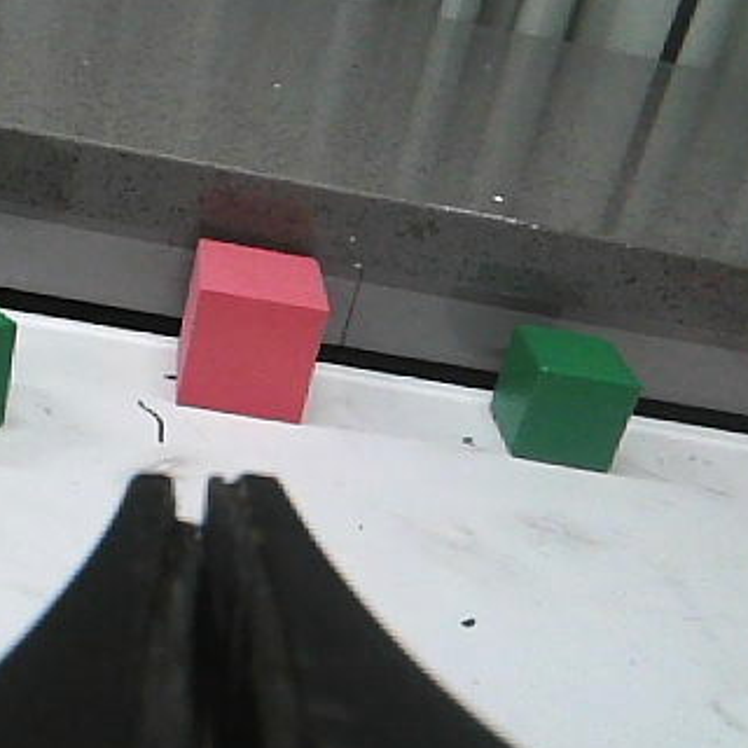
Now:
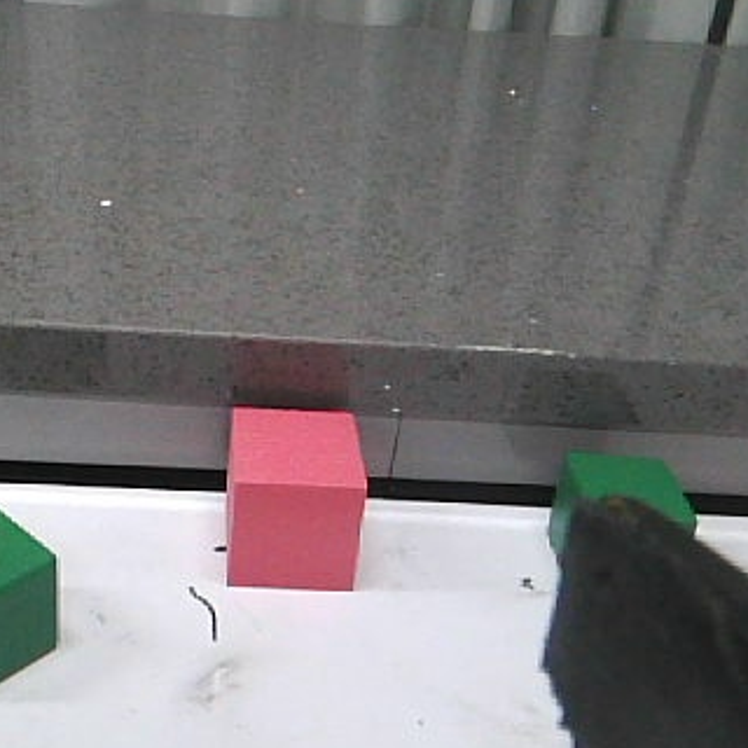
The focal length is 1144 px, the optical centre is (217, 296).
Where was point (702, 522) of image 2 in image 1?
[639, 419]
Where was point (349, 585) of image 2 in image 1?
[297, 417]
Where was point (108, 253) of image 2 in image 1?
[87, 94]
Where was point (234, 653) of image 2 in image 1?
[179, 453]
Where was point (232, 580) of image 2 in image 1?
[181, 400]
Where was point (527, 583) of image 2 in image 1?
[468, 441]
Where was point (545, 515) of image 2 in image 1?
[488, 395]
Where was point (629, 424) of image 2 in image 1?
[580, 308]
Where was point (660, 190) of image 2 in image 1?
[618, 139]
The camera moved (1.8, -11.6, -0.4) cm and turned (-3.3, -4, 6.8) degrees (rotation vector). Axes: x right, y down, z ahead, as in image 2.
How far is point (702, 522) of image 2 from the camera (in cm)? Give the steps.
In image 1: (639, 419)
Lens distortion: small
Corrected for the turn = (639, 419) rotated by (3.3, 4, -6.8) degrees = (739, 299)
Disparity in y = 299 - 522 = -223 px
Pixels from centre = 299 - 296 = 3 px
Depth = (focal length * move down - pixels from centre * move ahead) / disparity = (1144 * (-11.6) - 3 * (-0.4)) / (-223) = (-13270.4 - (-1.2)) / (-223) = -13269.2 / (-223) = 59.5 cm
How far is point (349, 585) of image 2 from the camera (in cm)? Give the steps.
In image 1: (297, 417)
Lens distortion: small
Corrected for the turn = (297, 417) rotated by (3.3, 4, -6.8) degrees = (387, 336)
Disparity in y = 336 - 585 = -249 px
Pixels from centre = 336 - 296 = 40 px
Depth = (focal length * move down - pixels from centre * move ahead) / disparity = (1144 * (-11.6) - 40 * (-0.4)) / (-249) = (-13270.4 - (-16)) / (-249) = -13254.4 / (-249) = 53.2 cm
